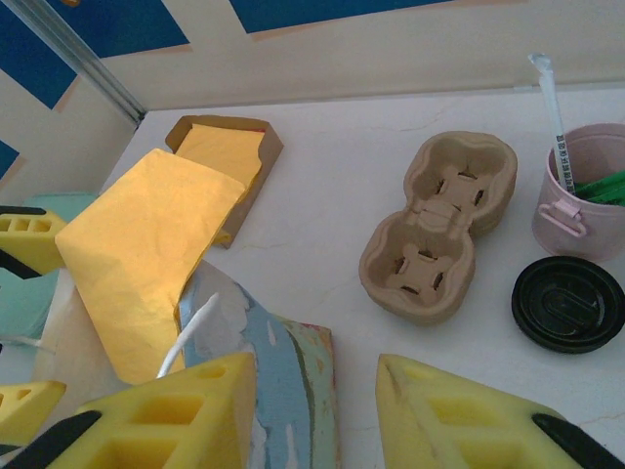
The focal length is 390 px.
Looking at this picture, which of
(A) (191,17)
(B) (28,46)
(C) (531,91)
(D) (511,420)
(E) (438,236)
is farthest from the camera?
(B) (28,46)

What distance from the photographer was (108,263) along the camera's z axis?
241 millimetres

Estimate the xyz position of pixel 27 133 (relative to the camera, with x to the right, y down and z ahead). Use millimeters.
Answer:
(-538, -192, 723)

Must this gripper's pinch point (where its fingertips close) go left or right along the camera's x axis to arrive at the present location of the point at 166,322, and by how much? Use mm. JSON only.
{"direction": "left", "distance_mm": 87}

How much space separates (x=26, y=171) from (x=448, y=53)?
77.8 centimetres

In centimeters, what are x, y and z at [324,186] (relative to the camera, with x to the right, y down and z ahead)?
(2.2, -7.3, 58.4)

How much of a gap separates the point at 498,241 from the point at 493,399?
0.42 m

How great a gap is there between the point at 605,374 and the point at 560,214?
0.15 m

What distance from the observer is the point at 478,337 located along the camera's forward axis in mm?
408

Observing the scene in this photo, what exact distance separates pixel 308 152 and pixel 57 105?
1.767 feet

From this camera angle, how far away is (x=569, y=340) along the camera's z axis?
13.66 inches

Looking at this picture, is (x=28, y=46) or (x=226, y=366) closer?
(x=226, y=366)

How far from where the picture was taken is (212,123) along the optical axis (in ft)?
2.29

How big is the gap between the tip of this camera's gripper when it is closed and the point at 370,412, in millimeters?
358

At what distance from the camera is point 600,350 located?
36.5 centimetres

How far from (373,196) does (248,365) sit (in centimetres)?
47.6

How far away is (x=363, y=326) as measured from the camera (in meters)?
0.46

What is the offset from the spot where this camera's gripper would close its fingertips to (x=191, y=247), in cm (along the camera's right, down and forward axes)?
(-7.4, -2.6, 14.2)

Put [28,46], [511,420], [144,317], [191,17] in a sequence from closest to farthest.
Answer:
[511,420]
[144,317]
[191,17]
[28,46]

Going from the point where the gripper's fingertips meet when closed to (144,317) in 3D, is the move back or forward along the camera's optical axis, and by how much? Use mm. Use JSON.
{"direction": "forward", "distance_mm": 140}

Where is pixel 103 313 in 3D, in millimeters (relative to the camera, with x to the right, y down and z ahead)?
(-136, 52, 250)

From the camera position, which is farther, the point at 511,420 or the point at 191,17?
the point at 191,17

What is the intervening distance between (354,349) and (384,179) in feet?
0.80

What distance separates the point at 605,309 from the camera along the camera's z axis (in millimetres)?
354

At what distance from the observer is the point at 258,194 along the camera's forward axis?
62.1 cm

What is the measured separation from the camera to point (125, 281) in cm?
23.7

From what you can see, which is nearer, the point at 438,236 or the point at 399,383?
the point at 399,383
